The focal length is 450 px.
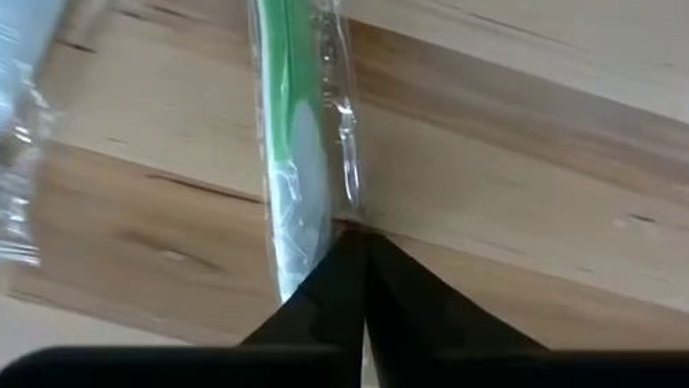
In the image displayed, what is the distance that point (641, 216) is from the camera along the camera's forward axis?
0.108 meters

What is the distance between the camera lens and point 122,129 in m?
0.099

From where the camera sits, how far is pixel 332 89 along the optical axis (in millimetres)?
97

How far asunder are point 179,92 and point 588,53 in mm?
89

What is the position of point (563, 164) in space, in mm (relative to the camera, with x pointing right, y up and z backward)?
(50, 7, -103)

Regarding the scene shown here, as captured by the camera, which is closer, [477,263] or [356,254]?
[356,254]

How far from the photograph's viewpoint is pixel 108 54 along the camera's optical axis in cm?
9.4

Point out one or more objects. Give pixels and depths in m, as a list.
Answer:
- green toothbrush (286,104): 0.094 m
- wooden counter (581,132): 0.101 m

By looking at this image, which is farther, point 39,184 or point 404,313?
point 39,184

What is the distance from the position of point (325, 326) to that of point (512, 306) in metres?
0.070

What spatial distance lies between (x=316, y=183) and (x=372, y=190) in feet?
0.044

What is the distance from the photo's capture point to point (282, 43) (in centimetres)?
9.0

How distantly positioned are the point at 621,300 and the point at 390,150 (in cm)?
7.1

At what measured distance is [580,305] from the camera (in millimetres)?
115

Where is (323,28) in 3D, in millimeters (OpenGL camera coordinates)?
(-4, 35, -93)

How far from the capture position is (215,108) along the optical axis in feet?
0.321

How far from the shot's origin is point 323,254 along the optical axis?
0.105m
